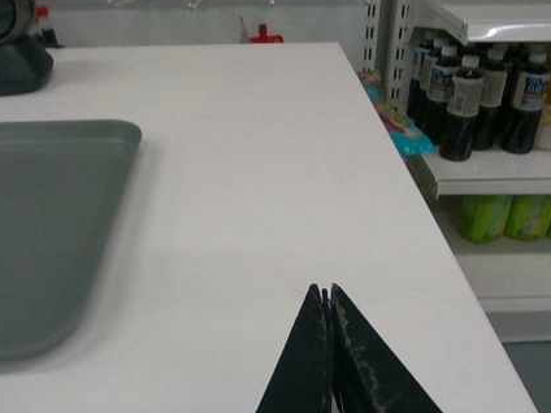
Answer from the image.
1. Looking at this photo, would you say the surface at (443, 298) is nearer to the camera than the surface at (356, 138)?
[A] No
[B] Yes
B
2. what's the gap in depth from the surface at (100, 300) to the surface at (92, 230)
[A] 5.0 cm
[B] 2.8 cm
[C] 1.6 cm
A
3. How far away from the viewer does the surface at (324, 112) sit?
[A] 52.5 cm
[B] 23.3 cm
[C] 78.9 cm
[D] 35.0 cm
A
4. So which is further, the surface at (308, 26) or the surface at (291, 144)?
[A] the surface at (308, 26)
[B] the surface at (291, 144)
A
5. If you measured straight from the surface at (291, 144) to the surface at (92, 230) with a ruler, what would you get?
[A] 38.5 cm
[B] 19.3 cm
B
